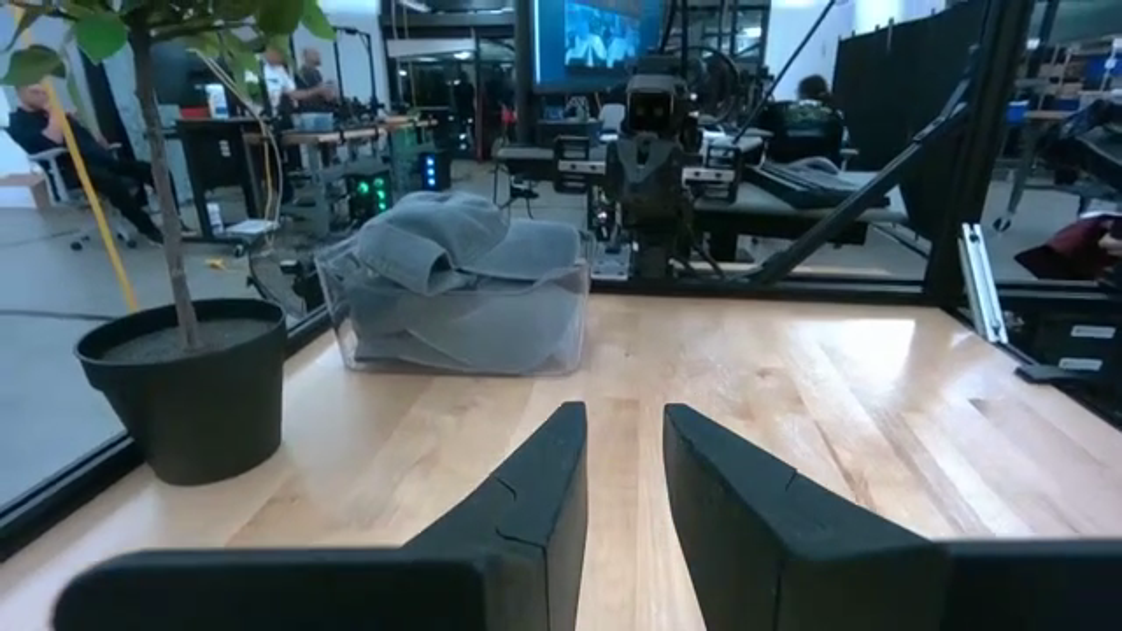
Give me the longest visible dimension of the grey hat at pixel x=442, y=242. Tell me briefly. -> It comes to about 211 mm.
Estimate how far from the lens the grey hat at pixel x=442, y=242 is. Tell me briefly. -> Its depth is about 500 mm.
